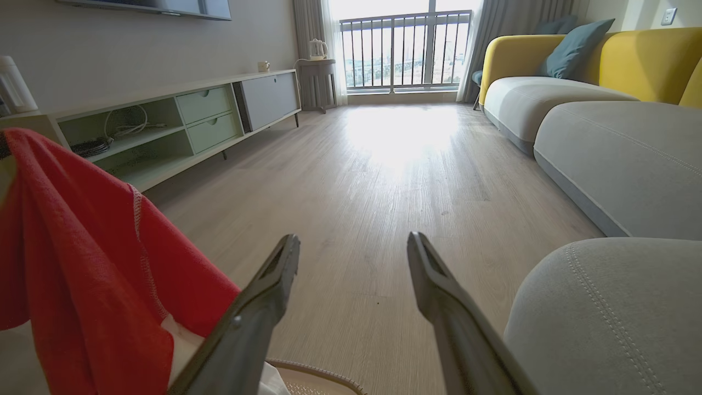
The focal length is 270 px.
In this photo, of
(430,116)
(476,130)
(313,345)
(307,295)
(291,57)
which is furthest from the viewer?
(291,57)

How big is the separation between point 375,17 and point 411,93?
3.311ft

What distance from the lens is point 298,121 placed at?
2.750 meters

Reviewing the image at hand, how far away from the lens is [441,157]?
1626 millimetres

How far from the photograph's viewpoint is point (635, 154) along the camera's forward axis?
727 mm

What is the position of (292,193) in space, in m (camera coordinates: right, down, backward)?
(-0.287, -0.013, -1.342)

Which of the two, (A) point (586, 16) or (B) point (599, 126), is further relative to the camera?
(A) point (586, 16)

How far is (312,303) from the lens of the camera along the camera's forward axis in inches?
29.04

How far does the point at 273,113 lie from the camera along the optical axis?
2055 millimetres

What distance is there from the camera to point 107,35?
1301mm

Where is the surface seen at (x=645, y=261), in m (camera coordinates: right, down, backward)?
(0.355, 0.079, -0.311)

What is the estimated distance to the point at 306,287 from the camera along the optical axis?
79.0 centimetres

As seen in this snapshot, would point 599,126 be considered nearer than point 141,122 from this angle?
Yes

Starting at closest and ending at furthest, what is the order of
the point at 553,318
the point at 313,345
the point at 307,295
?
the point at 553,318
the point at 313,345
the point at 307,295

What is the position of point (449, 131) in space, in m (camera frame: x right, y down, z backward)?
(0.765, -0.494, -2.079)

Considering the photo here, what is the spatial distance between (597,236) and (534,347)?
2.512 feet

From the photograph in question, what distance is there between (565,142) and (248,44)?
8.031 feet

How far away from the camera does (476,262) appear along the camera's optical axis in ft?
2.735

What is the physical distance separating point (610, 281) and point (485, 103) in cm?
240.3

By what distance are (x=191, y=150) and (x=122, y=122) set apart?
0.312 m

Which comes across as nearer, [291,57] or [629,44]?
[629,44]

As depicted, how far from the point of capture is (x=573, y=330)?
308 mm

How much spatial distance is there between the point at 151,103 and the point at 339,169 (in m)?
0.989
